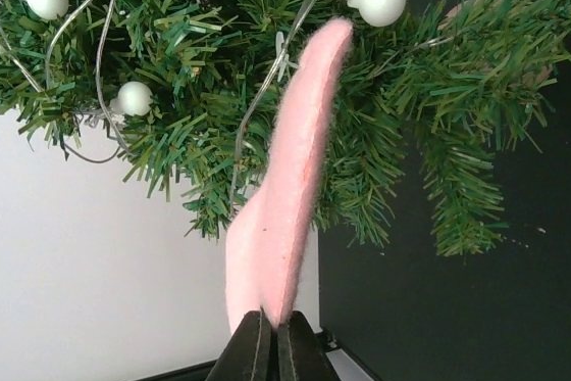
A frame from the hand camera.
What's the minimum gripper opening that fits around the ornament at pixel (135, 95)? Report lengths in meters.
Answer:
0.014 meters
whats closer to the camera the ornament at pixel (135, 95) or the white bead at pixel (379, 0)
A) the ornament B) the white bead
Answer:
B) the white bead
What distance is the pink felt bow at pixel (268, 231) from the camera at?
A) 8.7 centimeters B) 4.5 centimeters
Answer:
A) 8.7 centimeters
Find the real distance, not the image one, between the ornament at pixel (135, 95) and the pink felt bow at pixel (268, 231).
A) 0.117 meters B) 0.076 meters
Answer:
A) 0.117 meters
